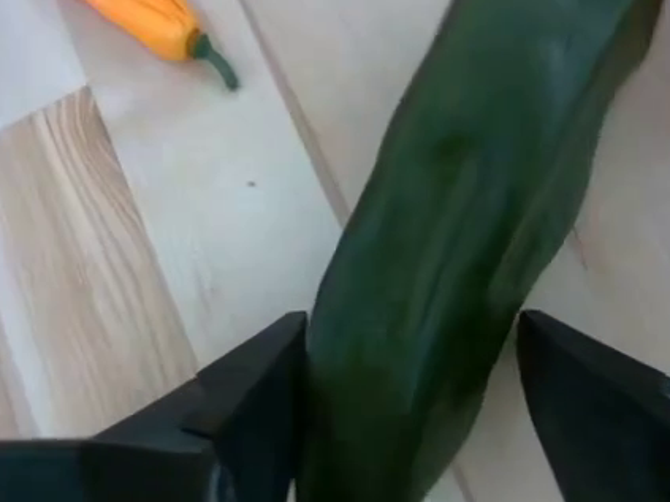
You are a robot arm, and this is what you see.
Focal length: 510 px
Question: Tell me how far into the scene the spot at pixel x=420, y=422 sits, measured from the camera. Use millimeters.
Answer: 83

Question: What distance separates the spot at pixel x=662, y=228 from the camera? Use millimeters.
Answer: 102

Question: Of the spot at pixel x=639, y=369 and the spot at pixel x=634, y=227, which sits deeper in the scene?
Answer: spot at pixel x=634, y=227

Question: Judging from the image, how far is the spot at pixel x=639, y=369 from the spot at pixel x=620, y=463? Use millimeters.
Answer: 14

